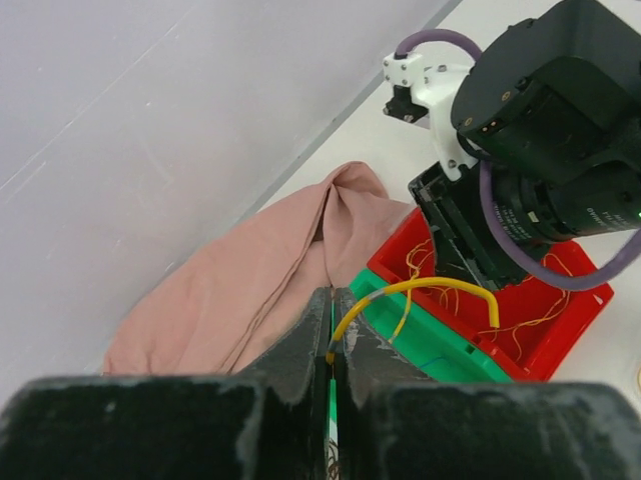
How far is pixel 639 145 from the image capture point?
6.38 inches

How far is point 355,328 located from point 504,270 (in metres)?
0.21

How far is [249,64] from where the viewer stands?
0.53 metres

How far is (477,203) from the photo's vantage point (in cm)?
26.9

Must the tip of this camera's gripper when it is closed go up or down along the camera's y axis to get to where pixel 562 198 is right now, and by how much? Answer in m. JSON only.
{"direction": "up", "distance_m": 0.040}

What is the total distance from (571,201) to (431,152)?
343mm

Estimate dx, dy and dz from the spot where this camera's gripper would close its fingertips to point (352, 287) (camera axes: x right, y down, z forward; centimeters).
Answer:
(2.6, 2.6, 26.0)

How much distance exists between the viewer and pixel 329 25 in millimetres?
569

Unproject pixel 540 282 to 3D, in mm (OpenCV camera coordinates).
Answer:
(215, 42, 411)

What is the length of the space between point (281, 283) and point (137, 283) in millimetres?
233

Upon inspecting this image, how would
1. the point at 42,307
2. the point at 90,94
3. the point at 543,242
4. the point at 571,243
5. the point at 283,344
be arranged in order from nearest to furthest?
the point at 283,344, the point at 543,242, the point at 571,243, the point at 90,94, the point at 42,307

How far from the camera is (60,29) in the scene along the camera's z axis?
39.1 cm

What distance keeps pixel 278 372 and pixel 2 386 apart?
60.1cm

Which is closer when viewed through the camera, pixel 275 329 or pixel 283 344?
pixel 283 344

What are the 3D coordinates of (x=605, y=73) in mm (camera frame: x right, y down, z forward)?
(102, -60, 150)

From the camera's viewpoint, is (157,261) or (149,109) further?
(157,261)

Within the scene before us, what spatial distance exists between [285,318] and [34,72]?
32.5 cm

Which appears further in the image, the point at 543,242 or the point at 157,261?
the point at 157,261

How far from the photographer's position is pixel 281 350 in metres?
0.09

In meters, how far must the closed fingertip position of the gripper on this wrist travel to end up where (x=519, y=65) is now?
0.12

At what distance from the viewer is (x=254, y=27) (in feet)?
1.66

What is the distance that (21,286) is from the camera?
48.3 cm

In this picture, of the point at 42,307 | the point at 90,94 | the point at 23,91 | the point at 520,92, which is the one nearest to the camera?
the point at 520,92

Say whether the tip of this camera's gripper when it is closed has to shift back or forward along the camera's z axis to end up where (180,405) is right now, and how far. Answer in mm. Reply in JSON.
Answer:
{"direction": "back", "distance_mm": 117}

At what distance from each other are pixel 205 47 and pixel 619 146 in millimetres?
436

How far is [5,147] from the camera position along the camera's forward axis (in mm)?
410

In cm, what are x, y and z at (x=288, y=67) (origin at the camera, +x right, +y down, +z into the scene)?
(-4.0, -22.4, 56.2)
